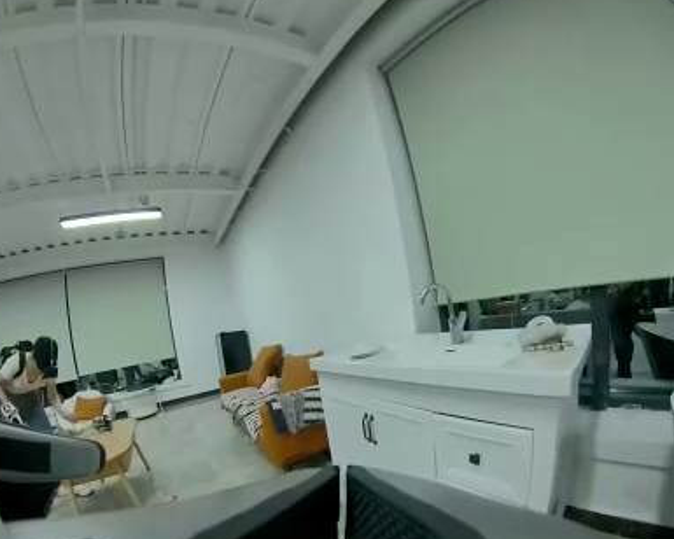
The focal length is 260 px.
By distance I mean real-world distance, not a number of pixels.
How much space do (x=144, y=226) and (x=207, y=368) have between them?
2596mm

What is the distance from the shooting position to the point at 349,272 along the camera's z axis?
1.749 meters

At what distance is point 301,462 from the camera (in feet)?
4.302

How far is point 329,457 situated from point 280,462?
1.090ft

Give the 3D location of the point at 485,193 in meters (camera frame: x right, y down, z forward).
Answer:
(0.688, -0.385, 1.179)

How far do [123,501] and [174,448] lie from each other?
0.920 meters

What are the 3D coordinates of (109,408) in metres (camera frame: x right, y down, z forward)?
(-3.441, 1.834, 2.845)

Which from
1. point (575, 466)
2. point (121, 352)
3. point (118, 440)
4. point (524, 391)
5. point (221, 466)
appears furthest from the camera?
point (121, 352)

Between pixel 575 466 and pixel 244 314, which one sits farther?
pixel 244 314

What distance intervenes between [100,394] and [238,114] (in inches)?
171.54

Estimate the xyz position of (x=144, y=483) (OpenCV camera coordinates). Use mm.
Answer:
(-1496, 1499, 1294)

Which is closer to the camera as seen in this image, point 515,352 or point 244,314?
point 515,352

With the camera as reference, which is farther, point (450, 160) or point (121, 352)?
point (121, 352)

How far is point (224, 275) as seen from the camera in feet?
15.452

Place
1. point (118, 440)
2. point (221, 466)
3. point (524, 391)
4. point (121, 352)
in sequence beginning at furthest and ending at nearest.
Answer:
point (121, 352)
point (221, 466)
point (118, 440)
point (524, 391)

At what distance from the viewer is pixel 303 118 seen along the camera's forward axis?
2.266 meters

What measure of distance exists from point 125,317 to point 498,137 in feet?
17.105

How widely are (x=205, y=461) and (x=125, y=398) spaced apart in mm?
2836

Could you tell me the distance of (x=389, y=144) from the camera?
4.998 feet

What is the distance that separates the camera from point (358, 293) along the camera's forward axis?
167.1 cm

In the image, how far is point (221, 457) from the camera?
5.623 feet

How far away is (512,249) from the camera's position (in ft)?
3.522

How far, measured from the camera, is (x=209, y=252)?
4690 millimetres
